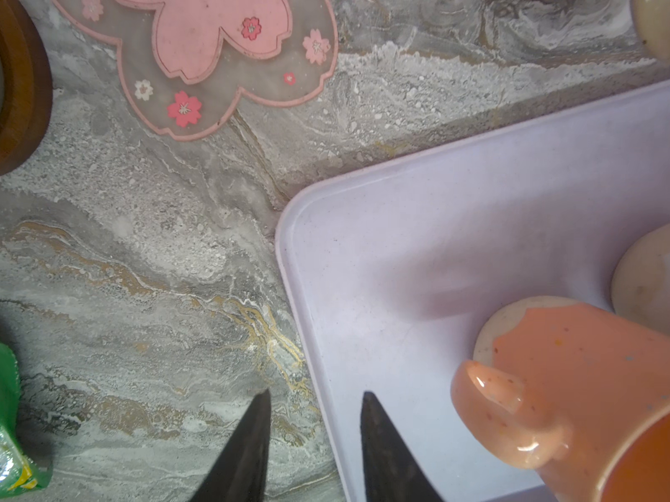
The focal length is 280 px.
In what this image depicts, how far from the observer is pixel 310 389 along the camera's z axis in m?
0.20

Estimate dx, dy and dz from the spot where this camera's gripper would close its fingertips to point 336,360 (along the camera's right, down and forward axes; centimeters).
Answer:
(0.7, 2.1, 10.0)

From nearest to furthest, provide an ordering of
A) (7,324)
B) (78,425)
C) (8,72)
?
1. (8,72)
2. (7,324)
3. (78,425)

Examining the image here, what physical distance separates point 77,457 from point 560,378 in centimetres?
30.5

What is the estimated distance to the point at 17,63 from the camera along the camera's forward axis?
0.424 ft

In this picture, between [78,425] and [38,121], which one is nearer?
[38,121]

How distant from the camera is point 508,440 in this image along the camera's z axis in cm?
11.9

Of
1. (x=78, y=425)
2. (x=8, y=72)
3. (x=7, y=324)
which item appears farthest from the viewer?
(x=78, y=425)

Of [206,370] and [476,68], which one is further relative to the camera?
[206,370]

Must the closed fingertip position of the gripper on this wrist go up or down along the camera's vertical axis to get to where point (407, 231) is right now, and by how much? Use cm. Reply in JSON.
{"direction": "up", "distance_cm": 6.1}

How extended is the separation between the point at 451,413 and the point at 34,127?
1.020ft

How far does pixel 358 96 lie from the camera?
0.536 ft

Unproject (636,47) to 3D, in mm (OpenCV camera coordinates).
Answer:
(177, -113, 177)

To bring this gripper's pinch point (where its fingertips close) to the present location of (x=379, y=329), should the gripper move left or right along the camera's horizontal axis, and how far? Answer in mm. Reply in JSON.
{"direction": "right", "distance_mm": 36}

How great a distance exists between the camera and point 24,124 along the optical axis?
0.14 meters

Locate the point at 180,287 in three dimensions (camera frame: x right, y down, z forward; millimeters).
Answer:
(-99, 22, 175)

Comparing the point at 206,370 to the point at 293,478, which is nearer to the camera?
the point at 206,370

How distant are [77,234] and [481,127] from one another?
25.2 cm

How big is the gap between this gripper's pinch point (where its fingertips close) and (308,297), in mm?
90

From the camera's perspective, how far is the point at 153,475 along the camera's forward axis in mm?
202

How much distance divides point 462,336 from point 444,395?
4.5cm

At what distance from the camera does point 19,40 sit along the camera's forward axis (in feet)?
0.42

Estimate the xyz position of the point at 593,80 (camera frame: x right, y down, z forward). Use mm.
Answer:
(154, -96, 178)

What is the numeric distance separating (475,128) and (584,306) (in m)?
0.11

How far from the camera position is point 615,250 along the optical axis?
0.20 m

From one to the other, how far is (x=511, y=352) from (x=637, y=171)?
0.456 feet

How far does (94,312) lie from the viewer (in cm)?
17.1
